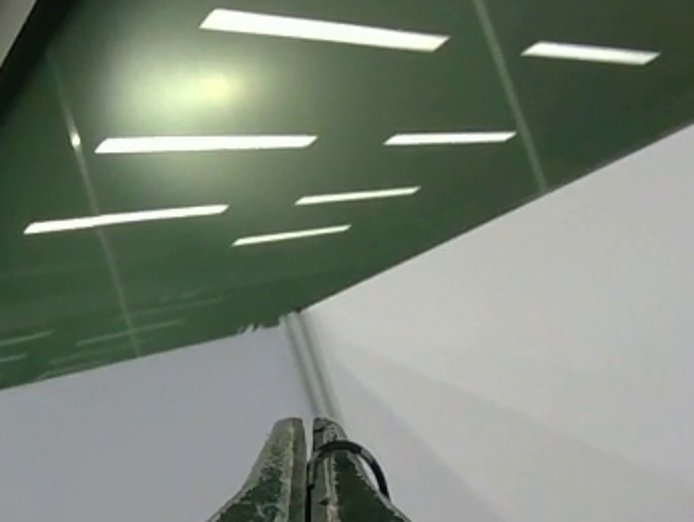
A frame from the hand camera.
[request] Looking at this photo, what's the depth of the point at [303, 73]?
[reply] About 128.4 cm from the camera.
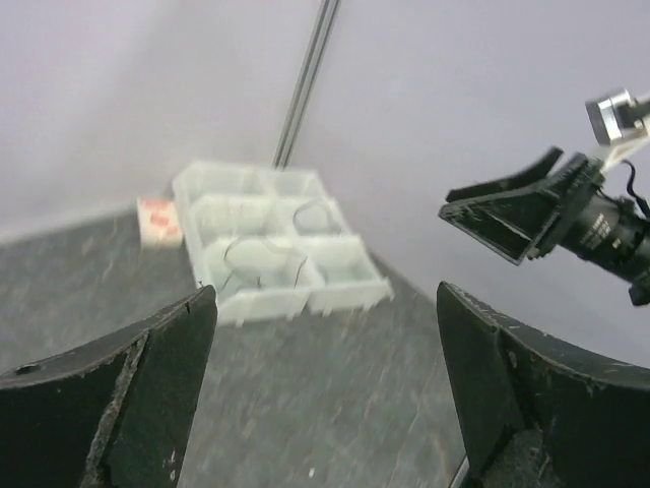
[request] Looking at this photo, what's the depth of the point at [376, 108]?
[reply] About 85.8 cm from the camera.
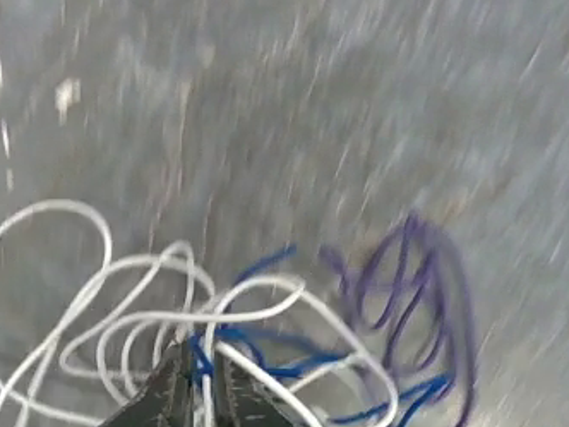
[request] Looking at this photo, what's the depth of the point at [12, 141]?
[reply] About 20.3 cm from the camera.
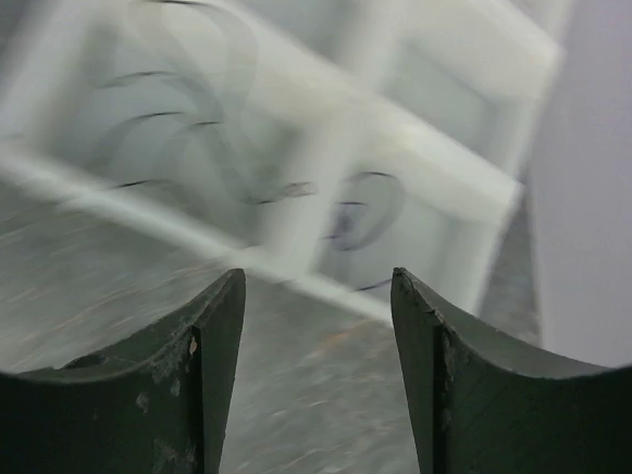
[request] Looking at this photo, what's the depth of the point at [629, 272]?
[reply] About 38.8 cm from the camera.
